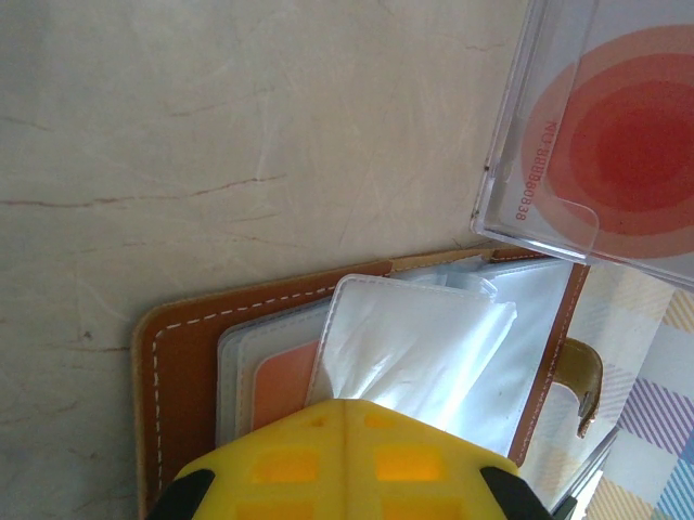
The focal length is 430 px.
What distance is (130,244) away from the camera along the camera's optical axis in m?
0.06

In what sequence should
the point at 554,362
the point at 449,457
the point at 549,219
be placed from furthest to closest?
the point at 554,362, the point at 549,219, the point at 449,457

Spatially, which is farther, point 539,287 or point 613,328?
point 613,328

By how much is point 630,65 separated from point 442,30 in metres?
0.05

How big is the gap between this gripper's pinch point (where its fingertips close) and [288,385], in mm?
20

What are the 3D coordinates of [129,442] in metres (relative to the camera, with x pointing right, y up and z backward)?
(-0.035, -0.030, -0.071)

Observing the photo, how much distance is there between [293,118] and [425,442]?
0.06 meters

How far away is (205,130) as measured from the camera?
0.204 feet

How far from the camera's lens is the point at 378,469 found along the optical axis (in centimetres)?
6.8

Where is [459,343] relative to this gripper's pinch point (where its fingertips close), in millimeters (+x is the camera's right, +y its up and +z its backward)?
(30, 14, -17)

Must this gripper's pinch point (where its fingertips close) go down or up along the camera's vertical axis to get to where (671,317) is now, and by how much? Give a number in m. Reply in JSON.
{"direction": "down", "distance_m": 0.045}

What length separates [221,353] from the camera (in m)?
0.07

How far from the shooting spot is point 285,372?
0.08 m

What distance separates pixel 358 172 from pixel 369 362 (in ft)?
0.13

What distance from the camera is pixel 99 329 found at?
0.06 m

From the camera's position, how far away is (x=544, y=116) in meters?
0.11

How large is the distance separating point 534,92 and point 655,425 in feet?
2.33

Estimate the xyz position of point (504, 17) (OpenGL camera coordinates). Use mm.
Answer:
(40, 60, -103)

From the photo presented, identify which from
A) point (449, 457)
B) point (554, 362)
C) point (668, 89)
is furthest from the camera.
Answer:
point (554, 362)

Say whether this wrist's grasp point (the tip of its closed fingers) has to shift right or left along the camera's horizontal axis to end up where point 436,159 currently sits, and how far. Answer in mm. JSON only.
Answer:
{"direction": "right", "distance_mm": 22}

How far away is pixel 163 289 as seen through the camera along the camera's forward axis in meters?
0.07

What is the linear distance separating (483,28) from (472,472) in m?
0.09

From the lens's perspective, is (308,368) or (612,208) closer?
(308,368)

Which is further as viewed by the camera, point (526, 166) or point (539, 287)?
point (539, 287)

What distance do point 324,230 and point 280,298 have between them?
0.02 metres

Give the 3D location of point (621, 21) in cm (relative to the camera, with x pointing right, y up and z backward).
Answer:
(6.5, 5.5, -9.7)

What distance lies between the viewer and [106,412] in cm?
6.6
